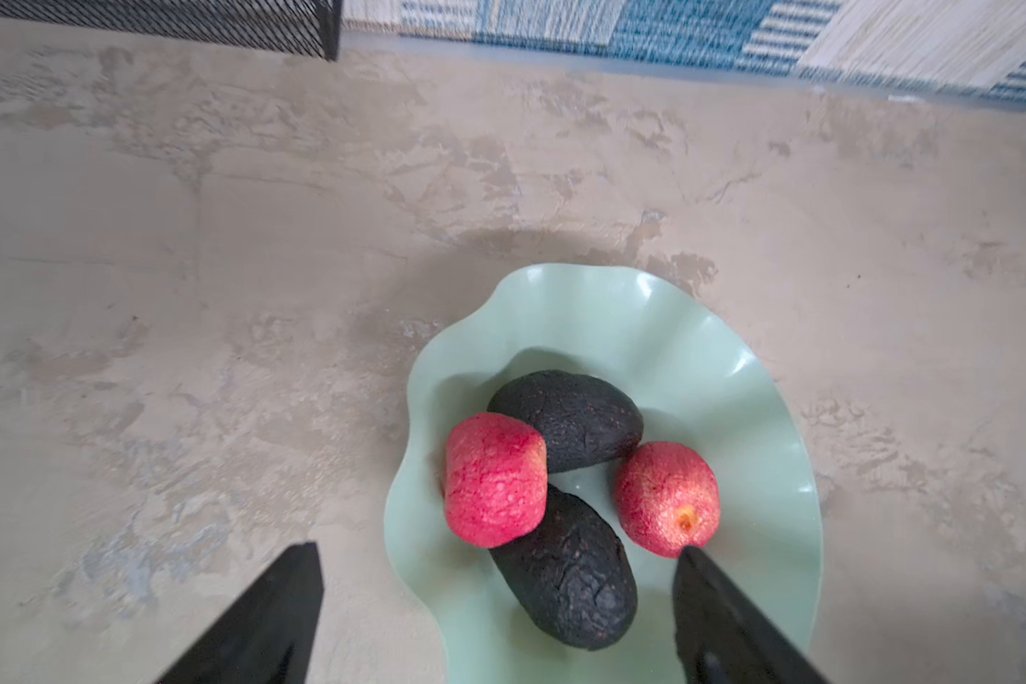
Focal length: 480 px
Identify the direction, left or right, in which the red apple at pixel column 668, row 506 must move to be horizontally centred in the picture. left
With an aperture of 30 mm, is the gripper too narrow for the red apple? Yes
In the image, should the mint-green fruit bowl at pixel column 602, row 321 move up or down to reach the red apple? down
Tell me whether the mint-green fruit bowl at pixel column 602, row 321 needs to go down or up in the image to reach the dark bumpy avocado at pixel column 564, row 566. down
